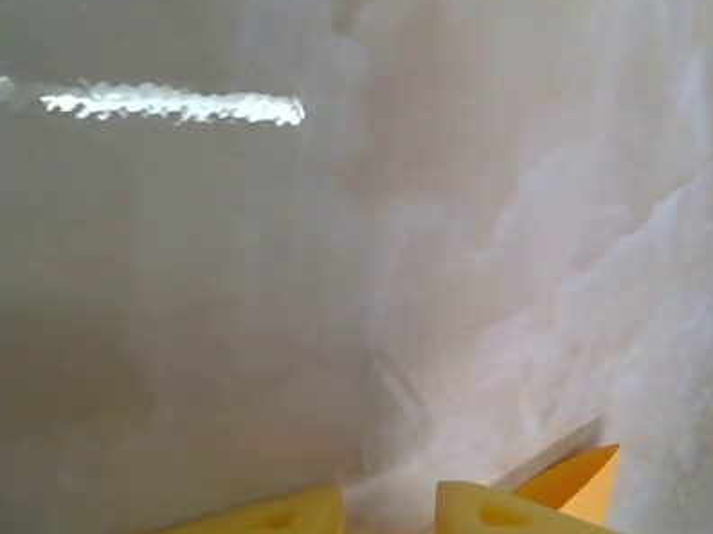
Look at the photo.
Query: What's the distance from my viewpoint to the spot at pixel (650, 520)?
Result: Approx. 17.5 centimetres
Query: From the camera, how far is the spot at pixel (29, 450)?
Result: Approx. 6.3 centimetres
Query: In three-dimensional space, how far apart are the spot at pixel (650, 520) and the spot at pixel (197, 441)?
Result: Approx. 14.2 centimetres
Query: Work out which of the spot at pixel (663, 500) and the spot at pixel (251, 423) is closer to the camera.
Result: The spot at pixel (251, 423)
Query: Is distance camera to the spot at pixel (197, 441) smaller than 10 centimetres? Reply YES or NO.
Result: YES
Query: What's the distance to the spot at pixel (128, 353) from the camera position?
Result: Approx. 6.6 centimetres
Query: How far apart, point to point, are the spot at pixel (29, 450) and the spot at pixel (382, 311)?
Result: Approx. 4.1 centimetres
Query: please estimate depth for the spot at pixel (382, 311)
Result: Approx. 8.7 centimetres
